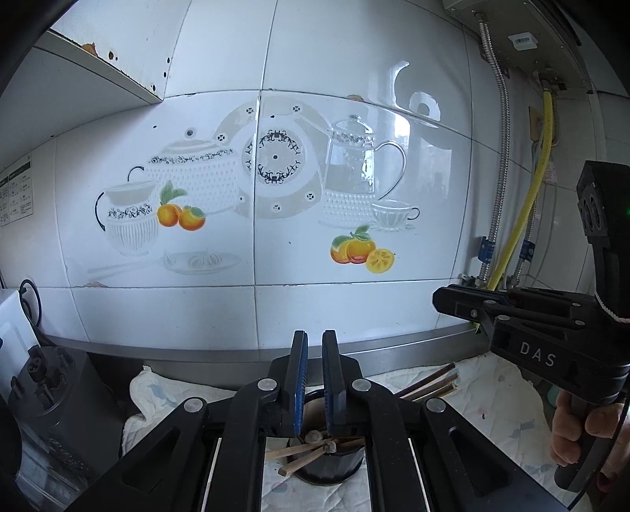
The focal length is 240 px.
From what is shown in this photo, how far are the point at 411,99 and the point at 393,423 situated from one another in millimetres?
362

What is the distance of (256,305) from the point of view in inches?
12.67

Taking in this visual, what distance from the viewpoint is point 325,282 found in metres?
0.33

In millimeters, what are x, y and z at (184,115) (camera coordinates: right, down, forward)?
(-153, -184, 207)

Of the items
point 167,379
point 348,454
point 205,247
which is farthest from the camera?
point 167,379

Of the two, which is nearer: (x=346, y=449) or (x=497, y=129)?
(x=346, y=449)

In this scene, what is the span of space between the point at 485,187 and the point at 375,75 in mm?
265

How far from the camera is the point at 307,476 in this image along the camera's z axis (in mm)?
240

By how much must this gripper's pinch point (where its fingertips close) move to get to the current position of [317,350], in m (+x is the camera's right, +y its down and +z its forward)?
(0.003, 0.083, 0.230)

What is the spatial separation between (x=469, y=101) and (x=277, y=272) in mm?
419

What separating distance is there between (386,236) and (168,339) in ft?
1.17

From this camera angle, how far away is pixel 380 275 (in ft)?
1.14

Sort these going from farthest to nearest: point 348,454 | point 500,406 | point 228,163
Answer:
1. point 500,406
2. point 228,163
3. point 348,454

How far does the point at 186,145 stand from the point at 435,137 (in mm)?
333

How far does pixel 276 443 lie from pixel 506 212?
58.7 centimetres

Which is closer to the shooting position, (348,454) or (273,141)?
(348,454)

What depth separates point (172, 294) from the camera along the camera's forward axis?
0.29m

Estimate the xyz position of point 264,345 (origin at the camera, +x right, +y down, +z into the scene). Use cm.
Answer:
(-7.8, 10.8, 35.0)

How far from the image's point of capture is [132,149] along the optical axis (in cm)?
20.3

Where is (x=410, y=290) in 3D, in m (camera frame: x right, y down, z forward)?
(0.153, 0.027, 0.371)

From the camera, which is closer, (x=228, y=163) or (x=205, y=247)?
(x=228, y=163)

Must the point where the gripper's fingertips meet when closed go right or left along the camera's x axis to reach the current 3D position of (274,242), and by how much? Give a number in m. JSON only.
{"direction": "left", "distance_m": 0.050}

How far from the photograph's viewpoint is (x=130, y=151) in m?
0.20

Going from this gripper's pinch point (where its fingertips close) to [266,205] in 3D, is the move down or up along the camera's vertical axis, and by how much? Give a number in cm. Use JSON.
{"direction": "up", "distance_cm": 11.5}

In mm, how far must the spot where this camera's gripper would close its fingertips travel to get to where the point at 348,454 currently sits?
178

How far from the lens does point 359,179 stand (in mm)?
286

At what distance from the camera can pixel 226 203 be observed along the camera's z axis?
0.861 feet
